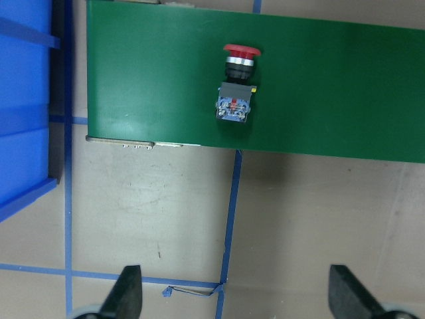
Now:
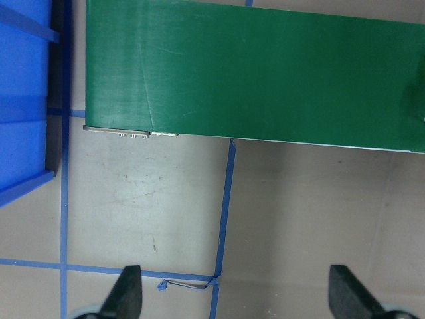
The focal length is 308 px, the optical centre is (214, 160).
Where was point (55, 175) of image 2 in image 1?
[58, 183]
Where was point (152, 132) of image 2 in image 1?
[156, 143]
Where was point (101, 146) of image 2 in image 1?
[105, 154]
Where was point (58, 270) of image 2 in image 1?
[63, 276]
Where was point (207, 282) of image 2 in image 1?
[212, 288]
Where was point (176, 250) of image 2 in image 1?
[181, 257]
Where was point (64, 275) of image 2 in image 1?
[68, 281]
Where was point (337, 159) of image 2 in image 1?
[346, 167]
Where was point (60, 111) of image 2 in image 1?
[62, 119]
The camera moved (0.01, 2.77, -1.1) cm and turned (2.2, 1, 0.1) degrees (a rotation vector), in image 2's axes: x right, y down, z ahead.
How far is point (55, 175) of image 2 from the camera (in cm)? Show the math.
Match in image 1: (58, 183)
Lens distortion: small
Corrected for the turn = (58, 183) rotated by (-2.2, -1, -0.1) degrees = (51, 195)
Shift in y = 195 − 175 = 20 px
Pixels from centre = 195 − 160 = 35 px
Depth = (focal length × move down − pixels from centre × move ahead) ÷ shift = (308 × 2.77 − 35 × (-1.1)) ÷ 20 = (853.16 − (-38.5)) ÷ 20 = 891.66 ÷ 20 = 44.6 cm
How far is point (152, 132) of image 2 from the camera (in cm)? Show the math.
Match in image 1: (156, 143)
Lens distortion: small
Corrected for the turn = (156, 143) rotated by (-2.2, -1, -0.1) degrees = (150, 155)
Shift in y = 155 − 132 = 23 px
Pixels from centre = 155 − 160 = -5 px
Depth = (focal length × move down − pixels from centre × move ahead) ÷ shift = (308 × 2.77 − (-5) × (-1.1)) ÷ 23 = (853.16 − 5.5) ÷ 23 = 847.66 ÷ 23 = 36.9 cm
